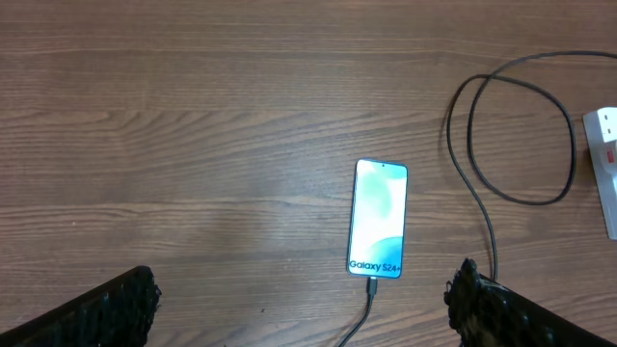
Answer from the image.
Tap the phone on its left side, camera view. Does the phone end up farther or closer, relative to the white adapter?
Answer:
closer
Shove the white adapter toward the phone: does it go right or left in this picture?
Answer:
left
